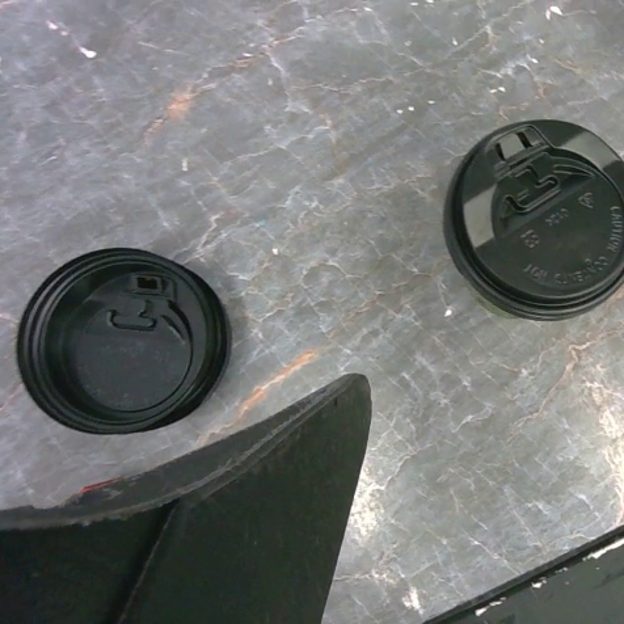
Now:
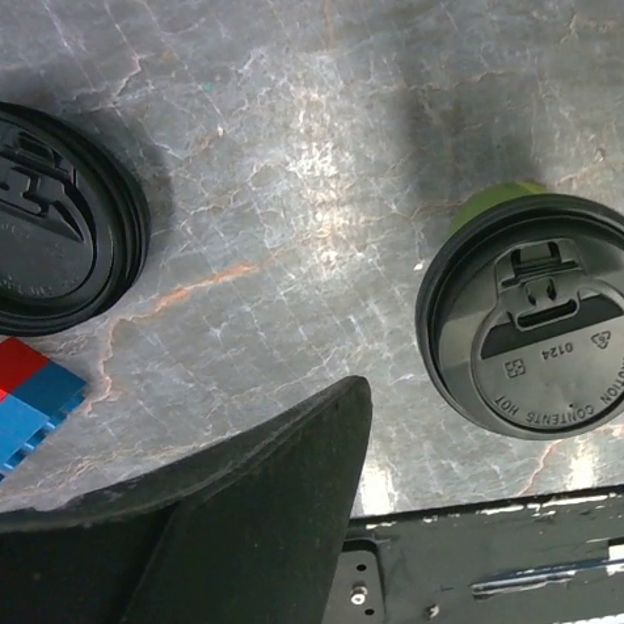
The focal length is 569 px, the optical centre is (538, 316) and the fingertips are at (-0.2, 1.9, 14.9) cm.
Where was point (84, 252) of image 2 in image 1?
[184, 351]
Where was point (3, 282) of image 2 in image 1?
[119, 402]
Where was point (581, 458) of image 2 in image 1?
out of view
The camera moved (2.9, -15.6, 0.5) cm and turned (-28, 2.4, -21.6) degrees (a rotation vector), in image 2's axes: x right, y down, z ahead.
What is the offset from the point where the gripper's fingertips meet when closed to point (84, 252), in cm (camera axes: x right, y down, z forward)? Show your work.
In image 1: (184, 351)
Lens distortion: small
Without the rotation = (184, 351) rotated by (28, -2.4, 21.6) degrees = (161, -115)
Parallax in y = -115 − 252 = -367 px
Pixels from centre = -115 − 316 = -431 px
Depth = (focal length × move down − pixels from centre × move ahead) ÷ parallax = (569 × (-15.6) − (-431) × 0.5) ÷ (-367) = (-8876.4 − (-215.5)) ÷ (-367) = -8660.9 ÷ (-367) = 23.6 cm
Right of the camera ≈ -19.1 cm
Down from the camera ≈ -2.7 cm
From the fingertips = (right, down, depth) − fingertips = (-19.1, -2.7, 23.6) − (-0.2, 1.9, 14.9) = (-18.9, -4.6, 8.7) cm
Between the fingers? no
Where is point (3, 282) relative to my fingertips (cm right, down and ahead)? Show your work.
In image 1: (119, 402)
Lens distortion: small
Without the rotation = (119, 402) rotated by (28, -2.4, 21.6) degrees = (80, -79)
Parallax in y = -79 − 282 = -361 px
Pixels from centre = -79 − 316 = -395 px
Depth = (focal length × move down − pixels from centre × move ahead) ÷ parallax = (569 × (-15.6) − (-395) × 0.5) ÷ (-361) = (-8876.4 − (-197.5)) ÷ (-361) = -8678.9 ÷ (-361) = 24.0 cm
Right of the camera ≈ -22.9 cm
Down from the camera ≈ -1.5 cm
From the fingertips = (right, down, depth) − fingertips = (-22.9, -1.5, 24.0) − (-0.2, 1.9, 14.9) = (-22.7, -3.4, 9.1) cm
Between the fingers? no
